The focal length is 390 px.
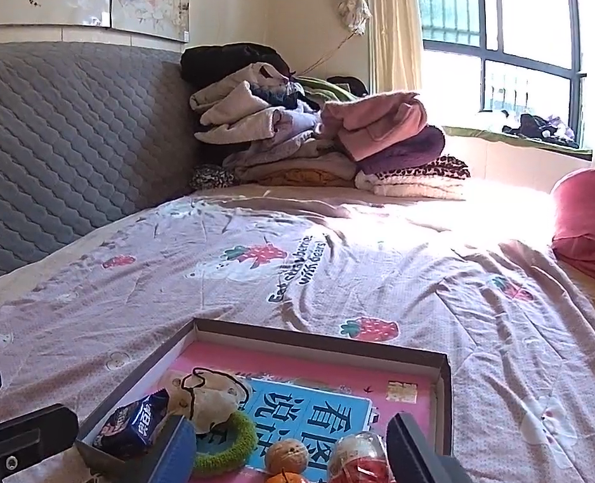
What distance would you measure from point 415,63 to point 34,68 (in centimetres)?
225.9

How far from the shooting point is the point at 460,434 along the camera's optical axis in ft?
0.993

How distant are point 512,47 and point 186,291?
3565mm

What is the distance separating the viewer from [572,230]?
69.8 cm

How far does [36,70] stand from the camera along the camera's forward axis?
2.576ft

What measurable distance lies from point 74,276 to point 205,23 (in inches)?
71.80

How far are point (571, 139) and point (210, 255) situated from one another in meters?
3.098

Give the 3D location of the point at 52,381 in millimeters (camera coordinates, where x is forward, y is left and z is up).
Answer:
(353, 277, -144)

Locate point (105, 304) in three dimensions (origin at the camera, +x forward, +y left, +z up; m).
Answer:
(0.544, 0.296, -0.087)

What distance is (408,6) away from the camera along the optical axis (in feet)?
7.350

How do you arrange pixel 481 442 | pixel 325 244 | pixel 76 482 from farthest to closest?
pixel 325 244 → pixel 481 442 → pixel 76 482

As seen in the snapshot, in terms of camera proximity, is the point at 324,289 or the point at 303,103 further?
the point at 303,103

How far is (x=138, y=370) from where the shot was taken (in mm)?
361

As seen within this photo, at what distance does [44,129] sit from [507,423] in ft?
3.610

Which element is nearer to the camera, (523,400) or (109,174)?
(523,400)

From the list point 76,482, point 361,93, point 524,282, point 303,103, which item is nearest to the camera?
point 76,482

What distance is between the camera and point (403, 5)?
2240mm

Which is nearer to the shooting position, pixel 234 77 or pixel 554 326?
pixel 554 326

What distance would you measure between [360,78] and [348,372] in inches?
103.20

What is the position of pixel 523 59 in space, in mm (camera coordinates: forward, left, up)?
(2774, -1946, 1722)

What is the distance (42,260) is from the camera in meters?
0.747

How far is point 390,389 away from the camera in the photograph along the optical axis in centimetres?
36.3

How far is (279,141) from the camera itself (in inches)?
53.41
